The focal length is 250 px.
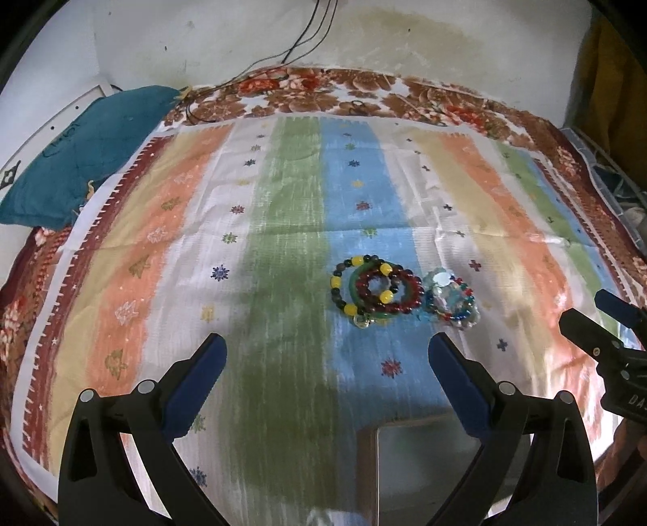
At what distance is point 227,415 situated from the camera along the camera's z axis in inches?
7.25

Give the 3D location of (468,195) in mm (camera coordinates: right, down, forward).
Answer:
(258, -131, 390)

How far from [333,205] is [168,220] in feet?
0.86

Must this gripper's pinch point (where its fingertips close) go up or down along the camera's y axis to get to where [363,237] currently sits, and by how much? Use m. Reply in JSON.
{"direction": "up", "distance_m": 0.074}

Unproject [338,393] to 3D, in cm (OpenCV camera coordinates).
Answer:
(1.0, 11.7, 21.0)

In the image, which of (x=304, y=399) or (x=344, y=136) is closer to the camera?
(x=304, y=399)

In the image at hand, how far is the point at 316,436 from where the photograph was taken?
18.2cm

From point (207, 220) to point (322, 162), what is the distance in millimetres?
224

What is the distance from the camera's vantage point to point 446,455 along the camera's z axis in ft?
0.41

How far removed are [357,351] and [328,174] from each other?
293mm

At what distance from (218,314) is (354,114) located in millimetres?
597

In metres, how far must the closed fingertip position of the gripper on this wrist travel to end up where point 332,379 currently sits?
0.11

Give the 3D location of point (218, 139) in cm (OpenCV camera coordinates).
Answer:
(-24.9, -29.2, 47.6)

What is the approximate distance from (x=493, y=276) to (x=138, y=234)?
534mm

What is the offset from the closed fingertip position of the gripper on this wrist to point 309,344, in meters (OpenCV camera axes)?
(-0.018, 0.042, 0.107)

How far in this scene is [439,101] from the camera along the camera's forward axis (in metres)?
0.63

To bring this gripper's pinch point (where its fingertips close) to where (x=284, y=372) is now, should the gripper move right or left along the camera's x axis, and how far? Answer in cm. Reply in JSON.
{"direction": "left", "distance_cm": 4.0}

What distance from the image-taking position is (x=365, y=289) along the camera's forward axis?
0.914ft

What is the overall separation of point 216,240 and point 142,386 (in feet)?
0.90

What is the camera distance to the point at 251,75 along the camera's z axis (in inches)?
25.27

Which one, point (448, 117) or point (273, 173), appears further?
point (448, 117)

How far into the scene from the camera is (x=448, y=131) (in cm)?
56.5

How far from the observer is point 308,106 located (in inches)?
23.03

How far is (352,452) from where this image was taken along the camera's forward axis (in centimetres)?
17.5

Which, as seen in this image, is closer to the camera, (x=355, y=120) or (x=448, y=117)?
(x=355, y=120)

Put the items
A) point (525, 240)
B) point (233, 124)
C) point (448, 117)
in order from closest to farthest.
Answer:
point (525, 240) < point (233, 124) < point (448, 117)

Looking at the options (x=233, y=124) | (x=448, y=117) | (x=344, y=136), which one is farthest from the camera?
(x=448, y=117)
